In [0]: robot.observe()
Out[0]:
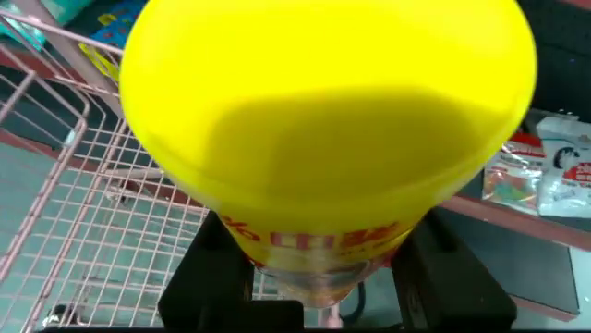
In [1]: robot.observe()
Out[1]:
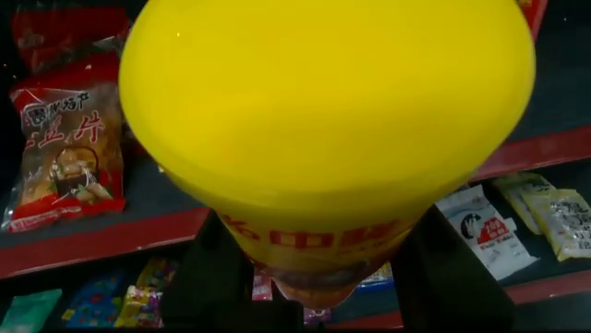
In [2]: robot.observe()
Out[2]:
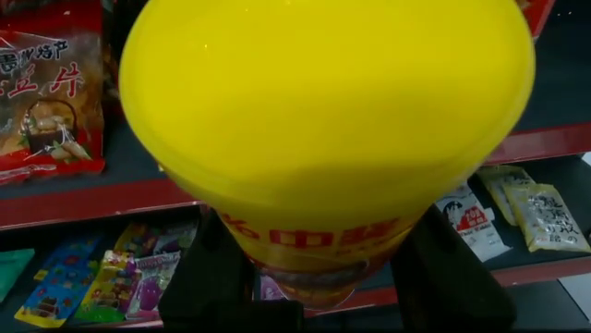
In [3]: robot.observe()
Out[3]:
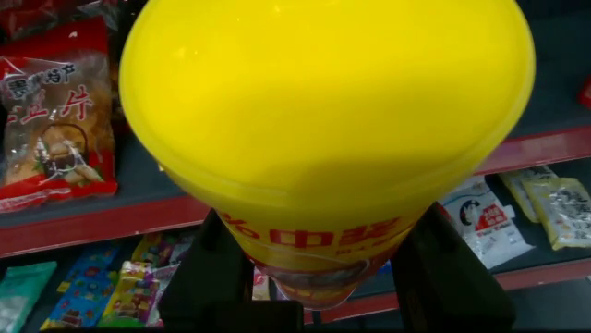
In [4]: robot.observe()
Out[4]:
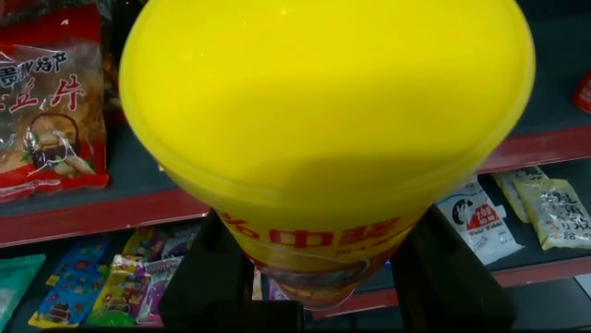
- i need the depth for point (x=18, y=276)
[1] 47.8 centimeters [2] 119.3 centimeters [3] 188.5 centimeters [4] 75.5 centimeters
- [4] 75.5 centimeters
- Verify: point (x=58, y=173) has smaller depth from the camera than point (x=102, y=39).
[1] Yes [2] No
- [1] Yes
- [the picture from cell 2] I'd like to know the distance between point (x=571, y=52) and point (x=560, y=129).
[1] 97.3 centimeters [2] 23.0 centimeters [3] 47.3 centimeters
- [2] 23.0 centimeters
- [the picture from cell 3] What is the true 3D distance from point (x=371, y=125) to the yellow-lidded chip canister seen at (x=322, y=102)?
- 0.9 centimeters
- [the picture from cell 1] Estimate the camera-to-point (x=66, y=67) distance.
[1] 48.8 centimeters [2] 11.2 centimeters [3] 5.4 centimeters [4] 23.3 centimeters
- [1] 48.8 centimeters
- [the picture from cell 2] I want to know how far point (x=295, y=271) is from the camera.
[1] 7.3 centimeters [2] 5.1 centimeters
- [1] 7.3 centimeters
